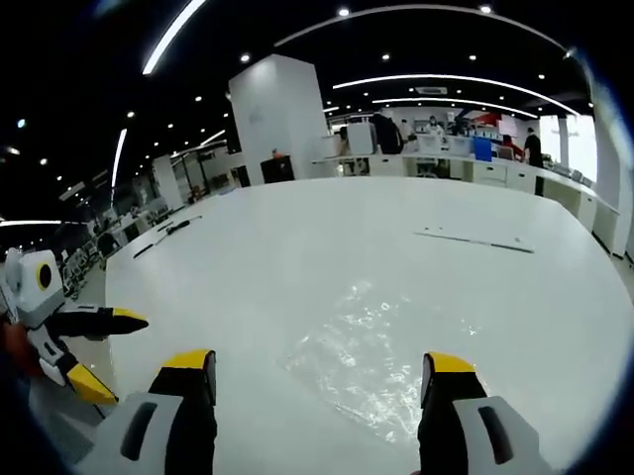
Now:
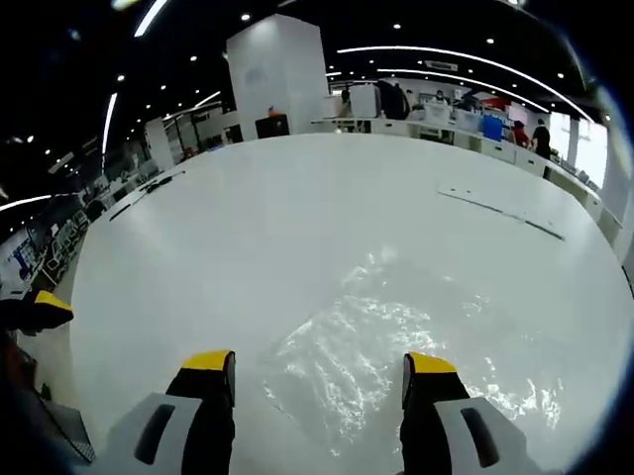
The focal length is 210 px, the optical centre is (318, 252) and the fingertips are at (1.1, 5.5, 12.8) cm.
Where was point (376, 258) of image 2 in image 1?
[363, 287]
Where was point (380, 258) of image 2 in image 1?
[367, 288]
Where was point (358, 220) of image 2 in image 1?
[349, 259]
